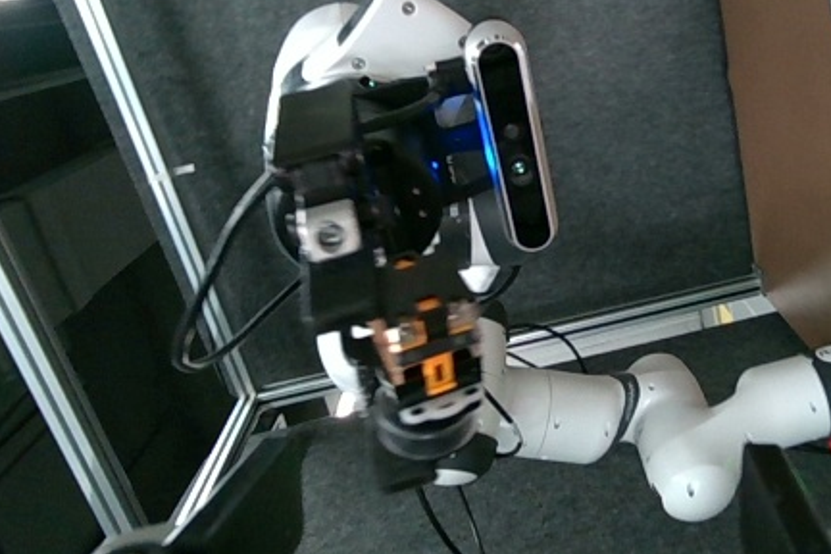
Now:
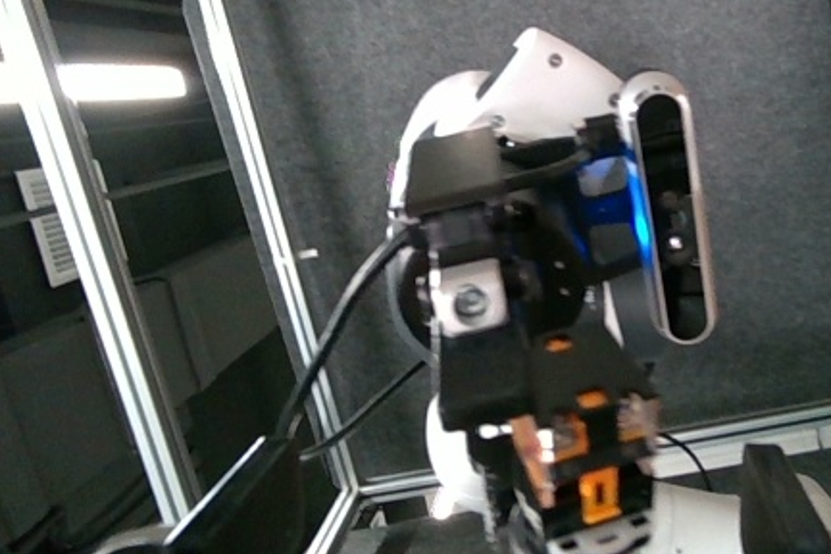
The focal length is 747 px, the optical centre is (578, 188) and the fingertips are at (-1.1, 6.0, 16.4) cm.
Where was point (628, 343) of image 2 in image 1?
[489, 250]
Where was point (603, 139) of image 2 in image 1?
[451, 81]
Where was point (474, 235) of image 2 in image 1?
[331, 181]
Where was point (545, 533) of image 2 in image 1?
[400, 405]
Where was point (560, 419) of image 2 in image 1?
[404, 320]
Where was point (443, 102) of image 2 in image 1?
[310, 39]
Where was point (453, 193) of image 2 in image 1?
[312, 147]
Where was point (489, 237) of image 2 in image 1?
[344, 182]
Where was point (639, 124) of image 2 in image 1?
[481, 68]
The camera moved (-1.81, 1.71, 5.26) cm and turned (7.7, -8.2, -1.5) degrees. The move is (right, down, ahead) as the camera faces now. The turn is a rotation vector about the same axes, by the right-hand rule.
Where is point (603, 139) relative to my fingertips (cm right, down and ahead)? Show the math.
Match in image 1: (451, 81)
Lens distortion: small
Corrected for the turn = (451, 81) rotated by (-7.7, 8.2, 1.5) degrees = (561, 181)
Parallax in x = 561 - 603 = -42 px
Pixels from centre = 561 - 578 = -17 px
Depth = (focal length × move right - pixels from centre × move ahead) / parallax = (747 × (-1.81) - (-17) × 5.26) / (-42) = (-1352.07 - (-89.42)) / (-42) = -1262.65 / (-42) = 30.1 cm
Right of the camera = (x - centre x) × depth / focal length = (603 - 578) × 30.1 / 747 = 1.0 cm
Down from the camera = (y - centre y) × depth / focal length = (139 - 188) × 30.1 / 747 = -2.0 cm
Offset = (right, down, depth) - fingertips = (1.0, -2.0, 30.1) - (-1.1, 6.0, 16.4) = (2.1, -8.0, 13.7) cm
Is that point where the fingertips would close? no
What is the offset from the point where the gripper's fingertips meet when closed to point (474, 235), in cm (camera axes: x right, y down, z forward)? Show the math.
Match in image 1: (331, 181)
Lens distortion: small
Corrected for the turn = (331, 181) rotated by (-7.7, 8.2, 1.5) degrees = (443, 276)
Parallax in y = 276 - 235 = 41 px
Pixels from centre = 276 - 188 = 88 px
Depth = (focal length × move down - pixels from centre × move ahead) / parallax = (747 × 1.71 - 88 × 5.26) / 41 = (1277.37 - 462.88) / 41 = 814.49 / 41 = 19.9 cm
Right of the camera = (x - centre x) × depth / focal length = (474 - 578) × 19.9 / 747 = -2.8 cm
Down from the camera = (y - centre y) × depth / focal length = (235 - 188) × 19.9 / 747 = 1.3 cm
Offset = (right, down, depth) - fingertips = (-2.8, 1.3, 19.9) - (-1.1, 6.0, 16.4) = (-1.7, -4.7, 3.5) cm
Is that point where the fingertips would close? no
